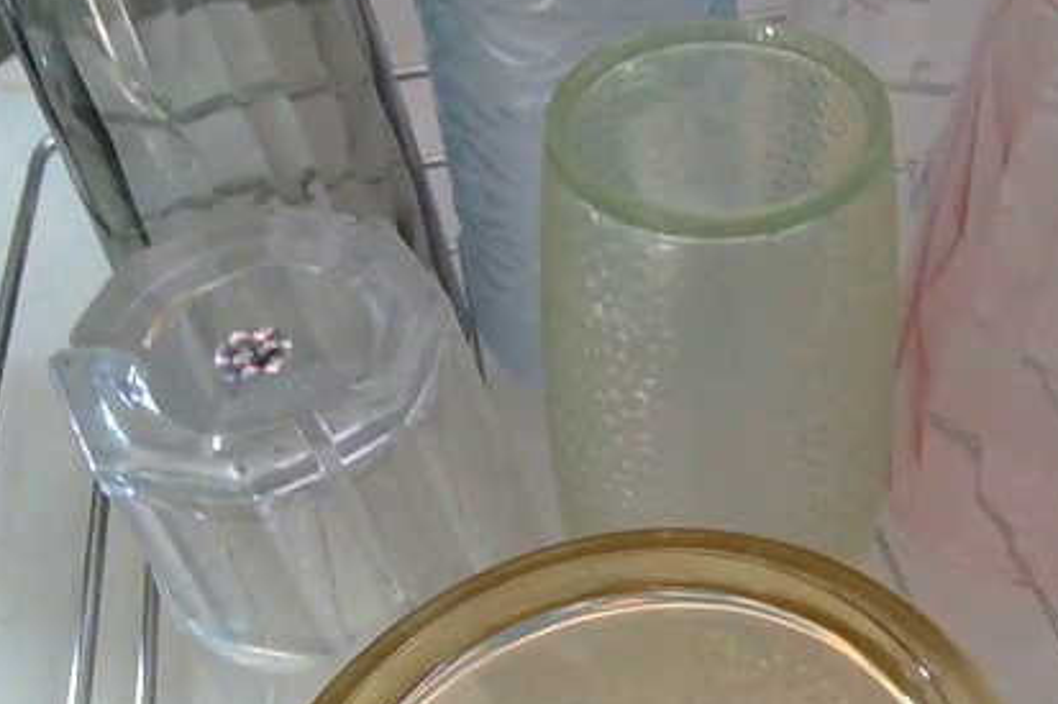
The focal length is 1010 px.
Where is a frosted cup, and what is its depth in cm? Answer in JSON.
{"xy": [721, 293], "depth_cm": 15.9}
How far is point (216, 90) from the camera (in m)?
0.187
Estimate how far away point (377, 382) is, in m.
0.167
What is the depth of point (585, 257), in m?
0.164
